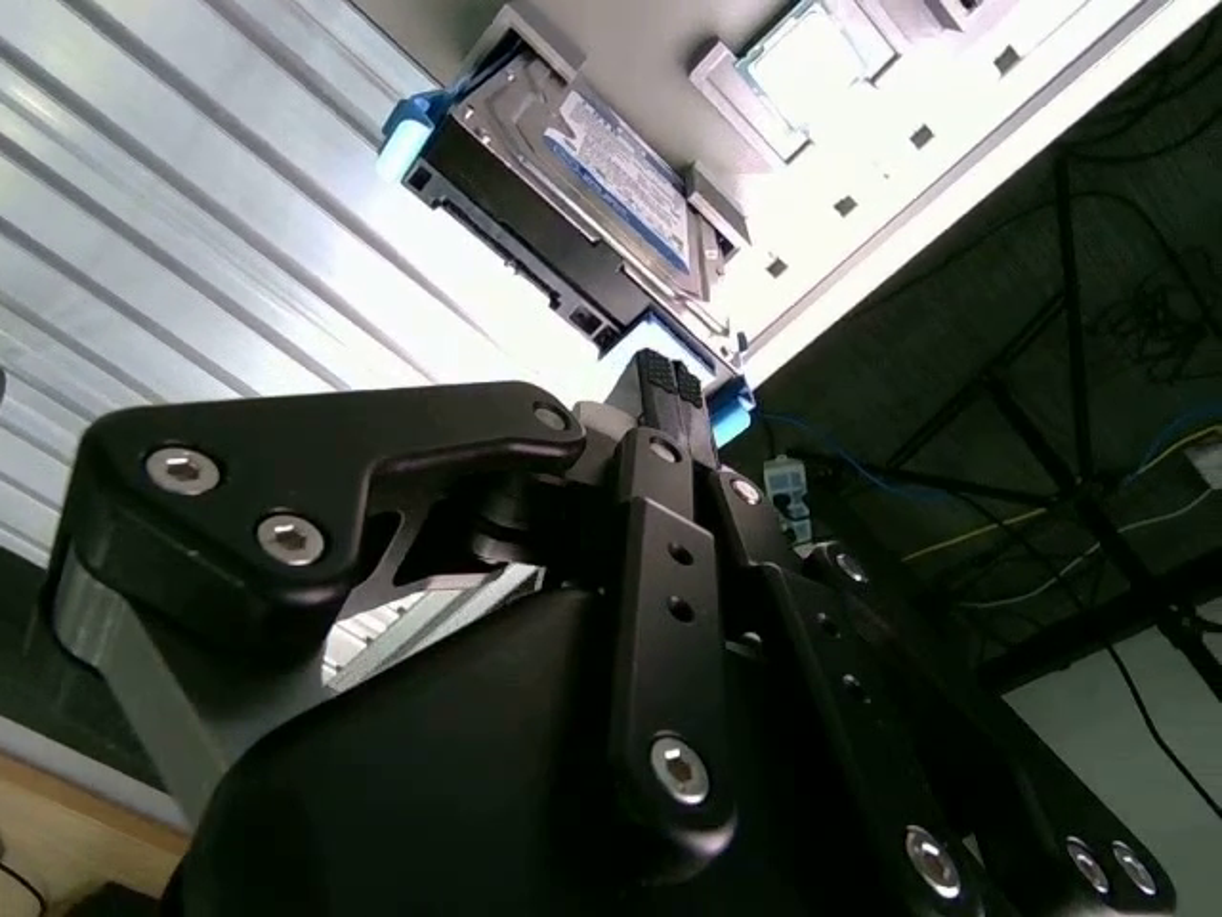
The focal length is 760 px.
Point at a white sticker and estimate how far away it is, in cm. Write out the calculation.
Pixel: (600, 148)
Opposite edges: (559, 110), (688, 235)
Apparent span = √((688 − 559)² + (235 − 110)²) = 180 px
Physical span ≈ 5.8 cm
Depth = focal length × physical span ÷ apparent span = 760 × 5.8 ÷ 180 = 24.5 cm
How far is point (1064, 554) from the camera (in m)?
1.45
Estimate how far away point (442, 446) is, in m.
0.10
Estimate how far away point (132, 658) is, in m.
0.07
